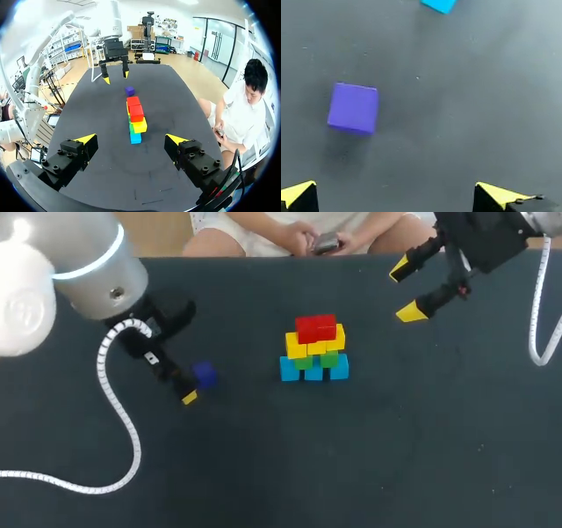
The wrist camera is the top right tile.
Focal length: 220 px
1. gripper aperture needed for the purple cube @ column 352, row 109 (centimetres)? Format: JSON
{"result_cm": 3.3}
